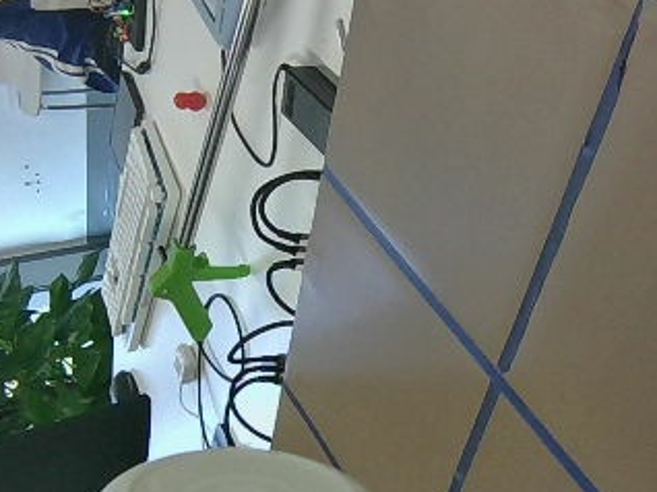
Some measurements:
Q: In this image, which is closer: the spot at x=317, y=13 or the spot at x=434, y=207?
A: The spot at x=434, y=207 sits closer.
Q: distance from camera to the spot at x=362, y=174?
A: The spot at x=362, y=174 sits about 70.2 centimeters away.
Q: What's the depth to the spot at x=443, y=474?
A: Estimated at 67.5 centimeters.
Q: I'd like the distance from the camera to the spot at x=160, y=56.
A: 123.8 centimeters.
